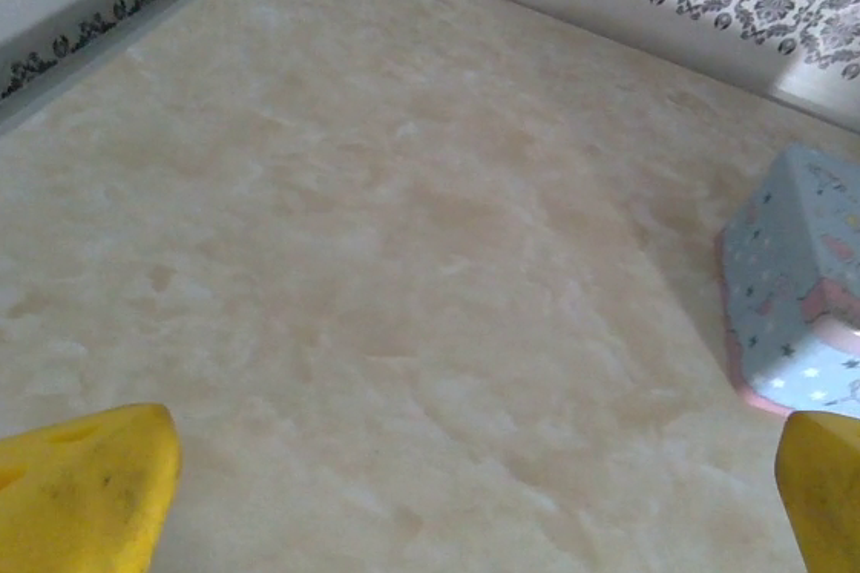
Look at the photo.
Work out how far the gripper fingertips are from the pale blue tin at pixel (851, 278). Answer: 24.2 cm
